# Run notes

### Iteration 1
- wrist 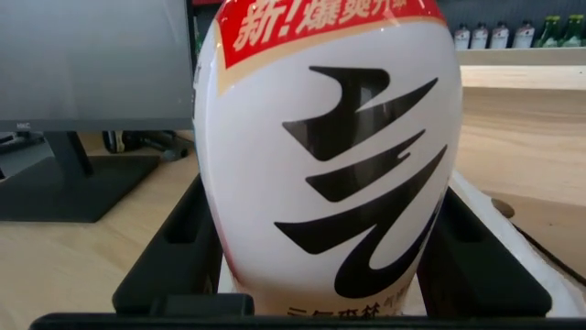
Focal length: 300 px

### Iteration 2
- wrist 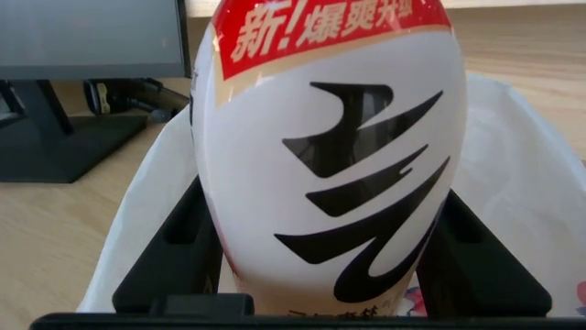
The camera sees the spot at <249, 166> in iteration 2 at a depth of 6.4 cm.
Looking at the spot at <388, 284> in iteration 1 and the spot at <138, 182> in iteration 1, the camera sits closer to the spot at <388, 284> in iteration 1.
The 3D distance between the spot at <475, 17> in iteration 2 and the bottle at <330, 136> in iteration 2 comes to 33.7 cm.
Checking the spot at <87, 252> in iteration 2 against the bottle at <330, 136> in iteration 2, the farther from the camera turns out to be the spot at <87, 252> in iteration 2.
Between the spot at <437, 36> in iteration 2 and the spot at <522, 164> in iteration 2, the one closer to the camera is the spot at <437, 36> in iteration 2.
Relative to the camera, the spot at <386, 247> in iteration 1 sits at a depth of 7.4 cm.
